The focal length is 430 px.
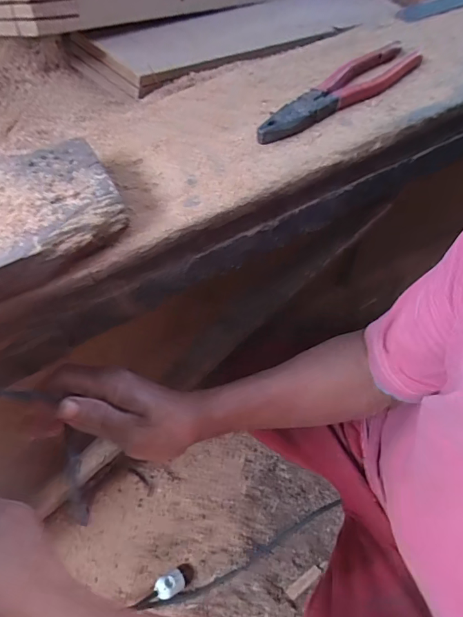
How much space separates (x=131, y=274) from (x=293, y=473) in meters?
0.634

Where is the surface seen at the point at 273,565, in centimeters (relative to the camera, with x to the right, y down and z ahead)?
(7.4, 45.9, 77.2)

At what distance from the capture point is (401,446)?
42.3 cm

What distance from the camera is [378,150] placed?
391 millimetres

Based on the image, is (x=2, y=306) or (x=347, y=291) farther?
(x=347, y=291)

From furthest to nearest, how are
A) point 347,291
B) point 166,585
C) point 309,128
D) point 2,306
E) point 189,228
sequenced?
point 347,291 → point 166,585 → point 309,128 → point 189,228 → point 2,306

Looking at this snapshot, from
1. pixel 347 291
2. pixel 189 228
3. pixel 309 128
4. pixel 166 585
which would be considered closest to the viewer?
pixel 189 228

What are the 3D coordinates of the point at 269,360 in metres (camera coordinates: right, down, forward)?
(0.091, 0.126, 1.049)

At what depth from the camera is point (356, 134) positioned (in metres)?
0.382

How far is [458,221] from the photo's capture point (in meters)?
0.908

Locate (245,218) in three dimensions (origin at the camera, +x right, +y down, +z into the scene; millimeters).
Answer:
(12, -77, 367)

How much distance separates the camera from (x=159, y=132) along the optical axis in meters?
0.400

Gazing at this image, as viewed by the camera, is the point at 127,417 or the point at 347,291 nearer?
the point at 127,417

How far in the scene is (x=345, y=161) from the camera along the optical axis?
380 millimetres

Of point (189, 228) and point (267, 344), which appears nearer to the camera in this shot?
point (189, 228)

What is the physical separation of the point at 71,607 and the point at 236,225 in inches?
12.13

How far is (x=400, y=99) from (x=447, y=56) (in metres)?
0.098

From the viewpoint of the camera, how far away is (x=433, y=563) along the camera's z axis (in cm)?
33.4

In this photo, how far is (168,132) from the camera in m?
0.398

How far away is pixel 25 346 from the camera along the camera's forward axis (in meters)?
0.342

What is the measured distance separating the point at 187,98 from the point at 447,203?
64.2cm

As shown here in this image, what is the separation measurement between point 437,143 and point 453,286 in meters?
0.197

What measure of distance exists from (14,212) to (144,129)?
15.7cm
